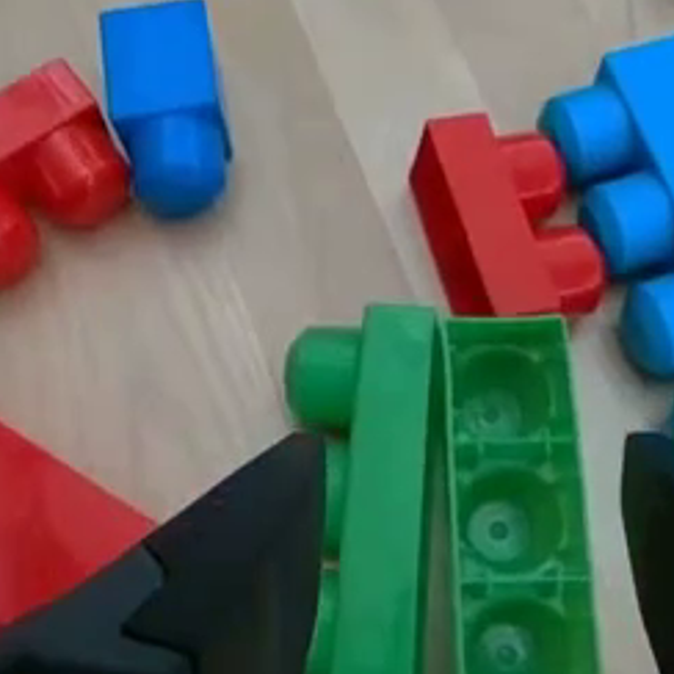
Hey, can you tell me if the small blue block at (158, 62) is wider than 20 millimetres? Yes or no?
Yes.
Right or left? Which way must the small blue block at (158, 62) be moved for it to appear horizontally centred in the photo?
Right.
